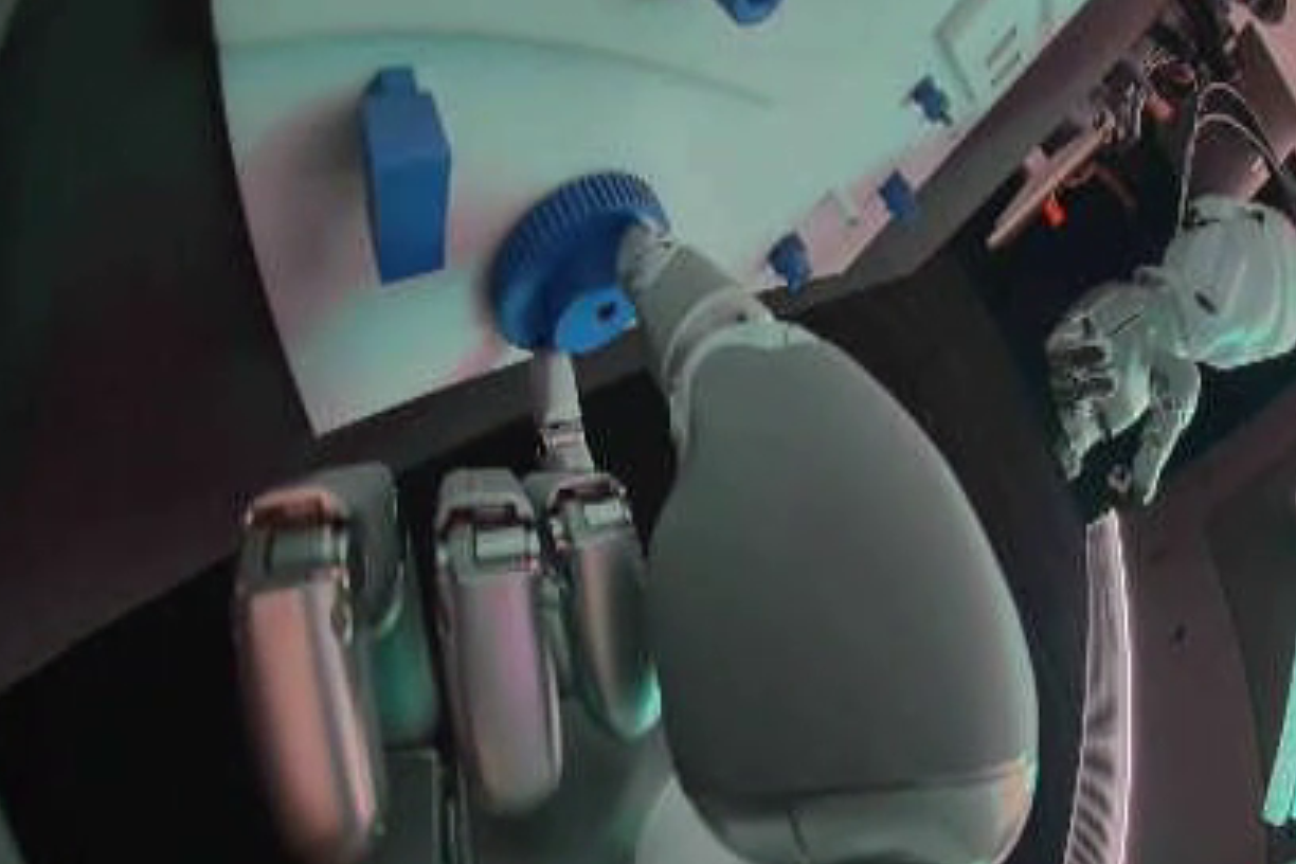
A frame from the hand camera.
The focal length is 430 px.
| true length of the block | 3 cm |
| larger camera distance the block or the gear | The gear |
